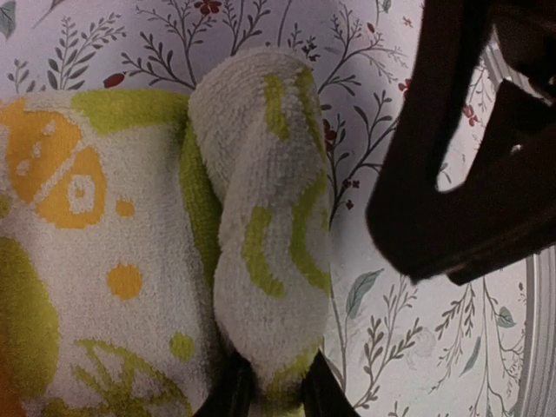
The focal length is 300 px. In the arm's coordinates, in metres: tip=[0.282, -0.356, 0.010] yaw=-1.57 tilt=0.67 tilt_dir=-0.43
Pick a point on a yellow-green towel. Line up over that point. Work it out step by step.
Yellow-green towel: at (261, 217)
Spot straight below the gripper: (266, 343)
Error right in the picture ≈ -0.012 m
Error up in the picture ≈ 0.045 m
Picture right, in the arm's axes = (cos(yaw), sin(yaw)) = (cos(-1.57), sin(-1.57)) = (0.001, -1.000)
Picture up, in the arm's axes = (-sin(yaw), cos(yaw)) = (1.000, 0.001)
Move = error right × picture right + error up × picture up = -0.012 × (0.001, -1.000) + 0.045 × (1.000, 0.001) = (0.045, 0.012) m
Target = tip + move = (0.282, -0.356) + (0.045, 0.012) = (0.327, -0.344) m
Distance to move = √(0.045² + 0.012²) = 0.047 m
Lined up already (within 0.02 m)? 0.047 ≥ 0.02, so no
